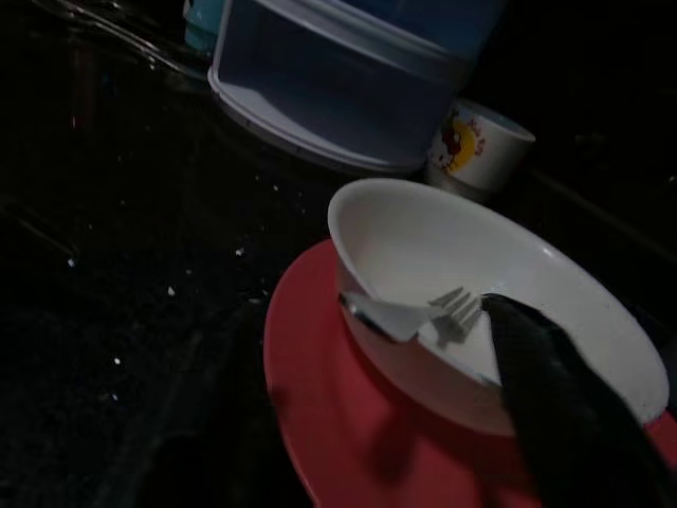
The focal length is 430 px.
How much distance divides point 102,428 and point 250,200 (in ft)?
0.542

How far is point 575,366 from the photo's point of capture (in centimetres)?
7.5

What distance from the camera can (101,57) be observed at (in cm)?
35.7

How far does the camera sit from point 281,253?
0.224 metres

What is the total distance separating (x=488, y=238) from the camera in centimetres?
23.7

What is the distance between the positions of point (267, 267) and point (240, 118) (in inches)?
7.83

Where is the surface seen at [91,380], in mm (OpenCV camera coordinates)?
(-73, 40, 126)

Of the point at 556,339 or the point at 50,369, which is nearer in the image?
the point at 556,339

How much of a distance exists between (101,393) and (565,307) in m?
0.197

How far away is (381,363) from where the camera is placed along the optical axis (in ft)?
0.500

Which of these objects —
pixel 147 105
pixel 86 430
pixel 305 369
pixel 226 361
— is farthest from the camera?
pixel 147 105

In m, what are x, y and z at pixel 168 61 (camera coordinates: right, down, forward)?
(-0.165, -0.178, 0.413)

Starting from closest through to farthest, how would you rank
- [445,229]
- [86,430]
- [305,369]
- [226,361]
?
[226,361]
[86,430]
[305,369]
[445,229]

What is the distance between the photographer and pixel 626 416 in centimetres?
6.7

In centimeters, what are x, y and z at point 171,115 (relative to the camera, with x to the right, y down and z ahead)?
(-12.5, -9.7, 32.0)

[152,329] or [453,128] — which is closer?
[152,329]

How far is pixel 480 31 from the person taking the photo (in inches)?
15.67

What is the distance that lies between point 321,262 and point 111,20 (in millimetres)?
395

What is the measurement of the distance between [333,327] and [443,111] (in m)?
0.310

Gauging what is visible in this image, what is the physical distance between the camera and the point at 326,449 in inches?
4.98

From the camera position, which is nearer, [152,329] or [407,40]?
[152,329]

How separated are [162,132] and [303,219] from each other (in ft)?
0.387

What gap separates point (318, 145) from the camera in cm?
35.4
